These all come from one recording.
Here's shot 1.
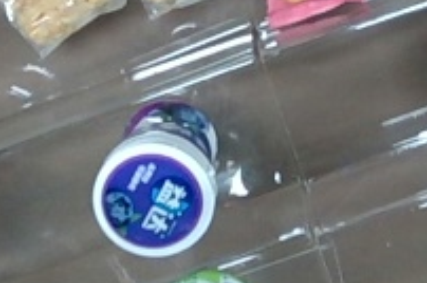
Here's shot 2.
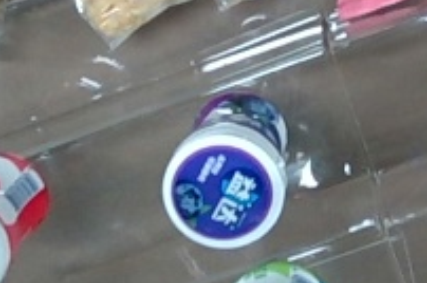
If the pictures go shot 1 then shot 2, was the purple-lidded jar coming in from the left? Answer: Yes.
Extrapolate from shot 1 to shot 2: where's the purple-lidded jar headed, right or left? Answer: Right.
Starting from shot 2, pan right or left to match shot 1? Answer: Right.
